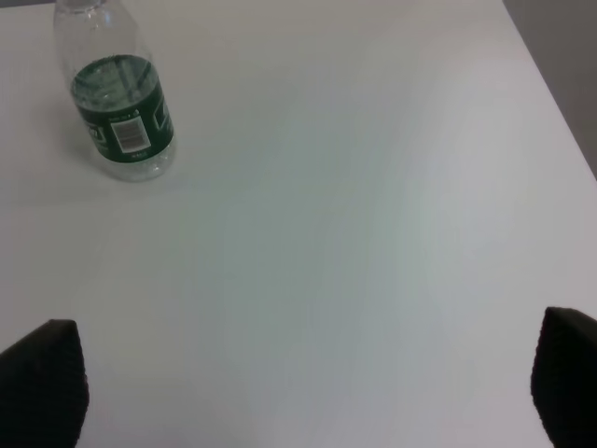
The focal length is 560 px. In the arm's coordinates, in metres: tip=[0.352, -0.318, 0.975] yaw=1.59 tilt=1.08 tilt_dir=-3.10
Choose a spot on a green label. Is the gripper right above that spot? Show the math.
Green label: at (117, 91)
Where the gripper would land: below the image
Error right in the image ≈ -0.123 m
Error up in the image ≈ 0.250 m
Image right, in the arm's axes = (cos(yaw), sin(yaw)) = (cos(1.59), sin(1.59)) = (-0.019, 1.000)
Image up, in the arm's axes = (-sin(yaw), cos(yaw)) = (-1.000, -0.019)
Move = error right * image right + error up * image up = -0.123 * (-0.019, 1.000) + 0.250 * (-1.000, -0.019) = (-0.248, -0.128) m
Goal = tip + move = (0.352, -0.318) + (-0.248, -0.128) = (0.104, -0.446) m
Distance to move = sqrt((-0.248)^2 + (-0.128)^2) = 0.279 m
Lined up (within 0.02 m)? 0.279 >= 0.02, so no
